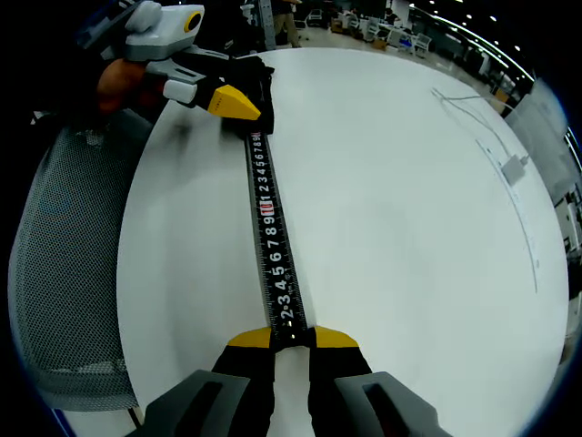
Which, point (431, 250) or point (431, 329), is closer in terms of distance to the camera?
point (431, 329)

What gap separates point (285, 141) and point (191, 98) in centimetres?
10.7

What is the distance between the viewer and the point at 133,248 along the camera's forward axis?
0.493 feet

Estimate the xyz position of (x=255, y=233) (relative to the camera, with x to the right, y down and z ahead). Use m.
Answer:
(-0.026, 0.000, 0.135)

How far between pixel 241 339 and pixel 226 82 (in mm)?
227

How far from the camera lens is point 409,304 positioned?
123mm

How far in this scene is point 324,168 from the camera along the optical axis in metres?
0.17

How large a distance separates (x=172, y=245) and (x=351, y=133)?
0.22m

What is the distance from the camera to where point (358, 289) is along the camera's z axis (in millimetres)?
130

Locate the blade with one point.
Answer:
(271, 236)

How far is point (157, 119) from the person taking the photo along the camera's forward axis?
0.25 metres

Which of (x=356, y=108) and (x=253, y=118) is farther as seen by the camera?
(x=356, y=108)

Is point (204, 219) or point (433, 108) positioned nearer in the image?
point (204, 219)

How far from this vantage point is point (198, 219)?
0.515 ft

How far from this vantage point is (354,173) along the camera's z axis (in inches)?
6.56

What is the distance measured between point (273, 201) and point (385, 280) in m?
0.10

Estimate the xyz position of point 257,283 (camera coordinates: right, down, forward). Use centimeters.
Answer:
(-2.5, 3.7, 13.6)

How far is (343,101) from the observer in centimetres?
21.4
